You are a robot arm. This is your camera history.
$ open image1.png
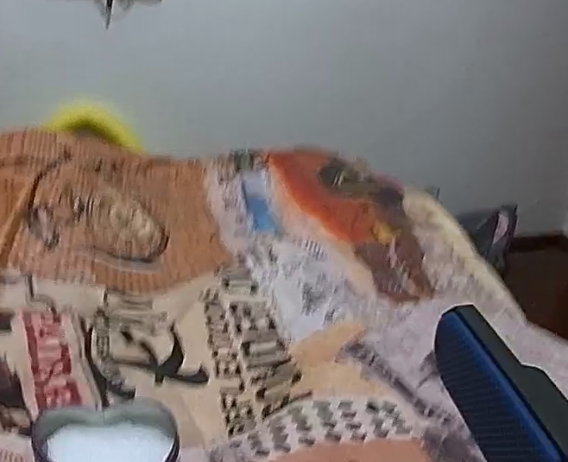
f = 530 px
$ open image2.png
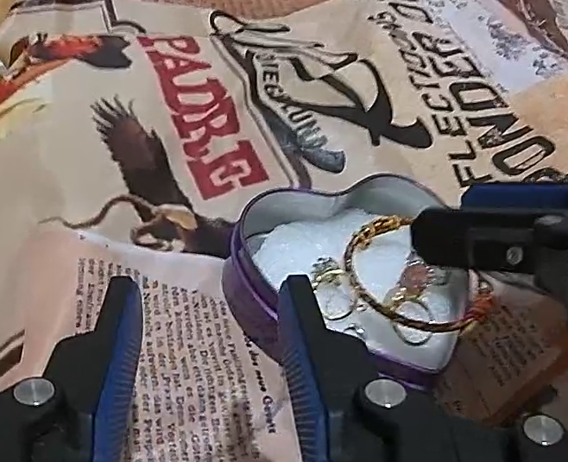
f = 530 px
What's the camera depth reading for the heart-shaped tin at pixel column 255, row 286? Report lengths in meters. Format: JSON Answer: {"estimate_m": 0.19}
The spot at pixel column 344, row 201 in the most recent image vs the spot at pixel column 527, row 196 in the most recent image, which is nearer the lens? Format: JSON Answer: {"estimate": "spot at pixel column 527, row 196 in the most recent image"}
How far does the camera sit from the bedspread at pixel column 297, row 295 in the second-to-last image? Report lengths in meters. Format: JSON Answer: {"estimate_m": 0.57}
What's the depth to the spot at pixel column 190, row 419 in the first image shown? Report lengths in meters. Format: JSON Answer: {"estimate_m": 0.40}
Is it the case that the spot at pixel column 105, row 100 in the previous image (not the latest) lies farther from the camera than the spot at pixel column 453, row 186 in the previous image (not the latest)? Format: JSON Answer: {"estimate": false}
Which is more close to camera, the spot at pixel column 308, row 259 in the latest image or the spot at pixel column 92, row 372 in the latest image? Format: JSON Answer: {"estimate": "spot at pixel column 92, row 372 in the latest image"}
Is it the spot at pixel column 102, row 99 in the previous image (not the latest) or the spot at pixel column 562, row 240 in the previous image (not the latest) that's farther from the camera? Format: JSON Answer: {"estimate": "spot at pixel column 562, row 240 in the previous image (not the latest)"}
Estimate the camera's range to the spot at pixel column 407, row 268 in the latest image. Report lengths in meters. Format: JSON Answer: {"estimate_m": 0.21}
